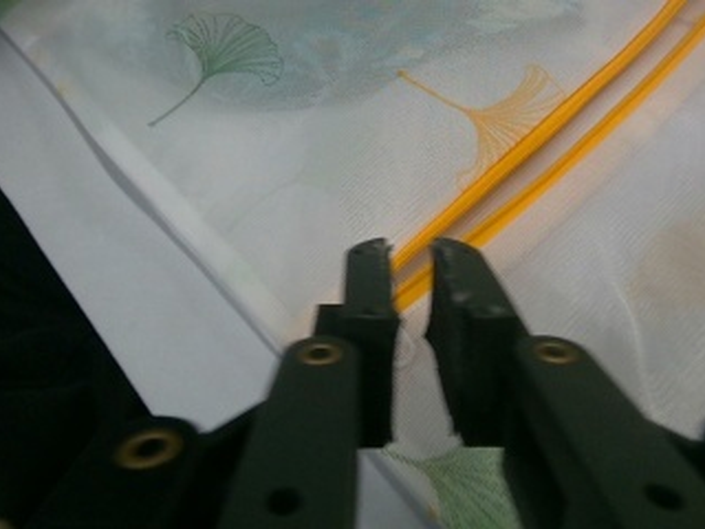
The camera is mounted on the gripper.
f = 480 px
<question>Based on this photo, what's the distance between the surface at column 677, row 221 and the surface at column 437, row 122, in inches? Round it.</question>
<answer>I'd say 3 inches.</answer>
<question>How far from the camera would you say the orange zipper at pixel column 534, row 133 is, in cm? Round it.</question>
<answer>Looks like 16 centimeters.</answer>
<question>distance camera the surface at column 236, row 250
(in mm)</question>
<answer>Around 166 millimeters.</answer>
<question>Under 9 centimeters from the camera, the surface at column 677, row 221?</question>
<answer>No</answer>
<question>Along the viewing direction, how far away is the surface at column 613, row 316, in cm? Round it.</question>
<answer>12 centimeters or so.</answer>
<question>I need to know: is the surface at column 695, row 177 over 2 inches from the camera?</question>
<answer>Yes</answer>
